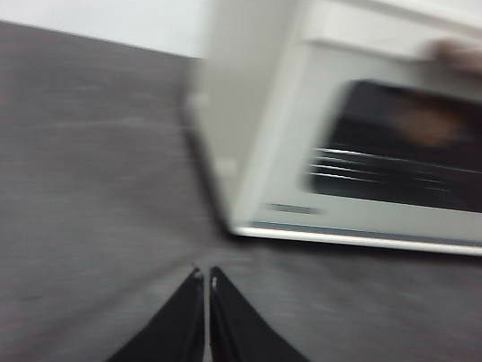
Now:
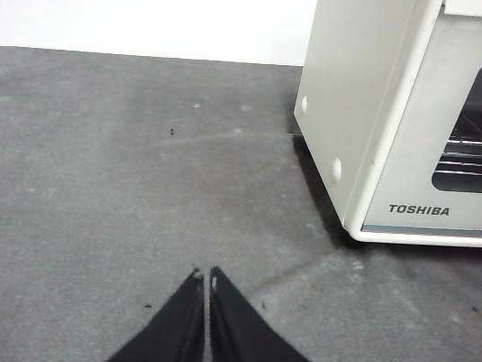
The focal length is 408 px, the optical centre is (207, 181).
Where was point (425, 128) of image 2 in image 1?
[303, 137]
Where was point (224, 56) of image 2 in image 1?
[123, 40]
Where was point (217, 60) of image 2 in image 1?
[115, 43]
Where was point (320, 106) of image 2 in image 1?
[215, 105]
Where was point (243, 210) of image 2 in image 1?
[136, 201]
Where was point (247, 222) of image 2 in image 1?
[139, 213]
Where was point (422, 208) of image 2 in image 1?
[296, 207]
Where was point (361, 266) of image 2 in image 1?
[242, 257]
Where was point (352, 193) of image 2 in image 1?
[239, 191]
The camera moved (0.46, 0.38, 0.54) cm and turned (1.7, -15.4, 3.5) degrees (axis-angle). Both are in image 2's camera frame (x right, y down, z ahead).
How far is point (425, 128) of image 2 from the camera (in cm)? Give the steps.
Same point in image 1: (303, 137)
Lens distortion: small
With the camera's turn undone = (303, 137) rotated by (-1.7, 15.4, -3.5) degrees = (426, 135)
Disparity in y = 135 - 128 = 7 px, too small to triangulate
Estimated depth ≈ 23.7 cm
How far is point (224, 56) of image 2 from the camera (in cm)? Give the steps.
Same point in image 1: (123, 40)
Lens distortion: small
With the camera's turn undone = (123, 40) rotated by (-1.7, 15.4, -3.5) degrees = (226, 58)
Disparity in x = 226 - 224 = 2 px, too small to triangulate
Estimated depth ≈ 68.7 cm
